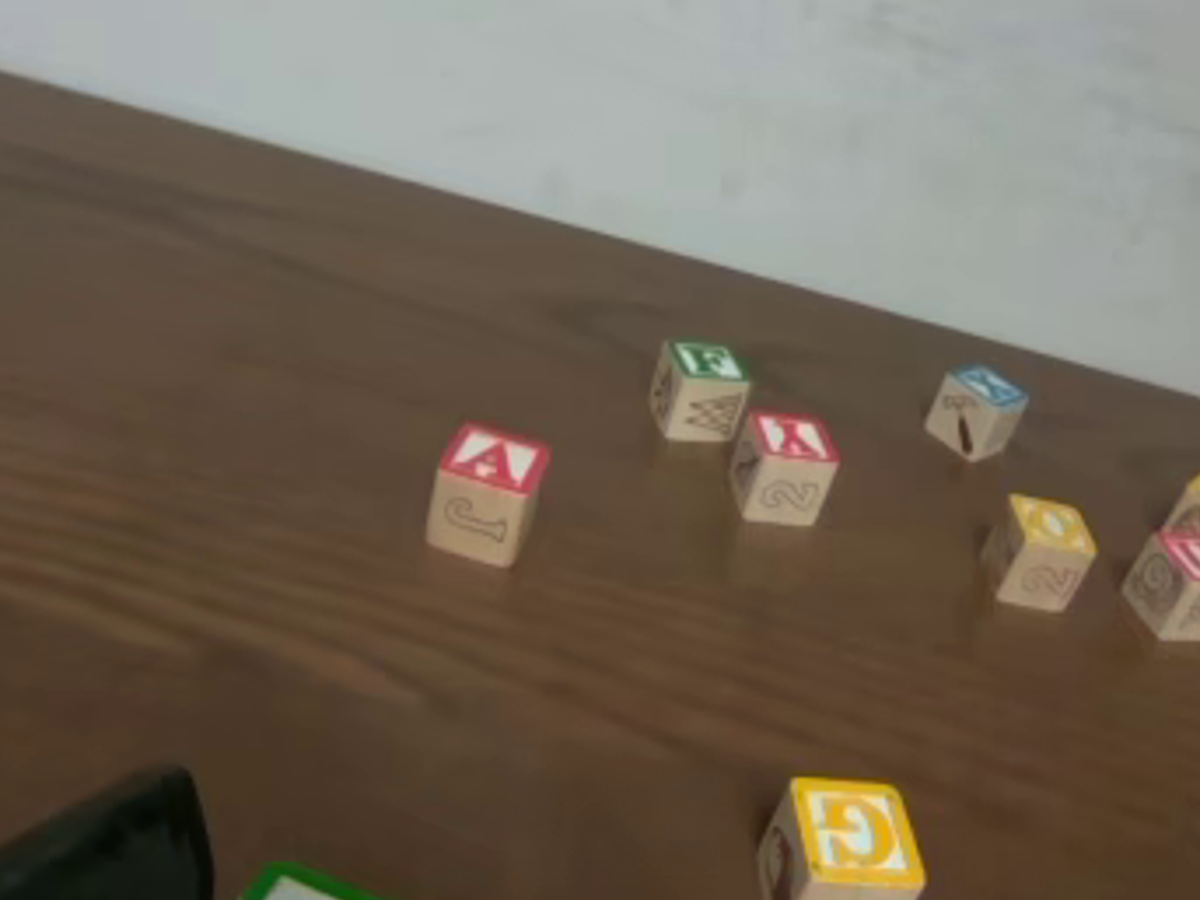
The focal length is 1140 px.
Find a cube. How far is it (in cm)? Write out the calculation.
Pixel: (841, 863)
Opposite edges: (760, 868), (921, 868)
Apparent span = 921 - 760 = 161 px
Actual span ≈ 4.1 cm
Distance = focal length * actual span / apparent span = 1140 * 4.1 / 161 = 29.0 cm
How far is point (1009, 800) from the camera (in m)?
0.348
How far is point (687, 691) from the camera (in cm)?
34.8
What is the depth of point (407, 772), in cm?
29.5
